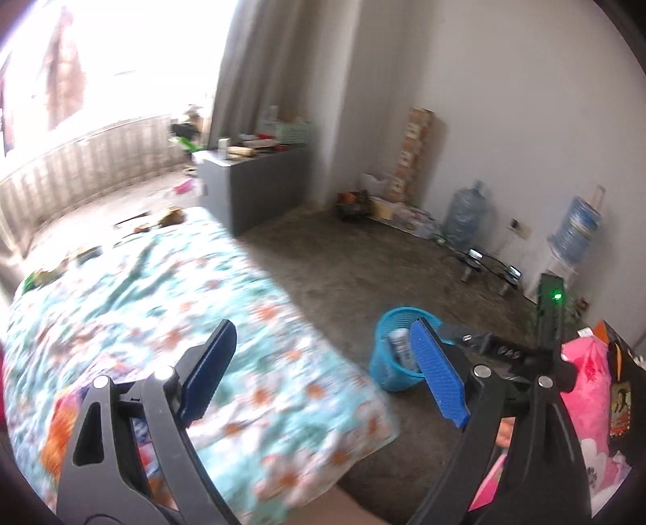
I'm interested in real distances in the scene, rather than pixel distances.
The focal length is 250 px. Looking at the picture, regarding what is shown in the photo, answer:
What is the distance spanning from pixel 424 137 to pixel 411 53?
715 millimetres

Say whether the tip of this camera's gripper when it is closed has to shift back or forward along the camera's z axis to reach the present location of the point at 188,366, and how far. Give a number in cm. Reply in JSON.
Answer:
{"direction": "back", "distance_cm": 6.0}

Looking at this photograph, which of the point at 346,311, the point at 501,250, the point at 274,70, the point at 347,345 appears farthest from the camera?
the point at 501,250

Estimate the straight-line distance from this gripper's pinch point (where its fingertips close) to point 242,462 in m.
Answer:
0.196

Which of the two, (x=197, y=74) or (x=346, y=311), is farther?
(x=197, y=74)

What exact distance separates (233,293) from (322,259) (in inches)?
35.58

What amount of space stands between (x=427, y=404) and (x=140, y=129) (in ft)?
8.784

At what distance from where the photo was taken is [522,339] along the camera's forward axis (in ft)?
3.151

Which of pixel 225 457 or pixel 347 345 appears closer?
pixel 225 457

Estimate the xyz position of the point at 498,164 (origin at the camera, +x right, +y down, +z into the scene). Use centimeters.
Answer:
(117.7, -63.0, 128.8)

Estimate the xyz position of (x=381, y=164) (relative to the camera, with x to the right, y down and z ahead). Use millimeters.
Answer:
(464, -754, 1886)

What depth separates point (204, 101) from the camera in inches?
52.16

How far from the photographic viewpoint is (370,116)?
4.938 feet

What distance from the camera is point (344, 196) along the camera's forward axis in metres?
1.604

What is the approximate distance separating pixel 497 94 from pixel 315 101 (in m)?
1.228

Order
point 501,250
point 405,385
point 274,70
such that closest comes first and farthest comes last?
point 405,385 < point 274,70 < point 501,250

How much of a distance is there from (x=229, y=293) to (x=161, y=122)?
2224 mm

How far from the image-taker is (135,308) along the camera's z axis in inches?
11.59

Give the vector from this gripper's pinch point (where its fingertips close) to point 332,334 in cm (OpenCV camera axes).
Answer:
(3.2, 26.0, 78.8)

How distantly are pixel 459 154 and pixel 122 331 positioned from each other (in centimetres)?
190.6

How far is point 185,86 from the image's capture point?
157.6cm

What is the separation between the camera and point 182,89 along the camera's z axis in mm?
1575

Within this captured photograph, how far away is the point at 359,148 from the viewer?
1.612 m

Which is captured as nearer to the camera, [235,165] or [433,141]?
[235,165]

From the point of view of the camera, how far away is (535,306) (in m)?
1.189

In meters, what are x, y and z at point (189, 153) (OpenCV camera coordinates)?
(-0.901, -0.690, 1.372)

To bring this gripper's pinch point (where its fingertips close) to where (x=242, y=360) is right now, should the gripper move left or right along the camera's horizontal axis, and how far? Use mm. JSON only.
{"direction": "left", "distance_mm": 101}
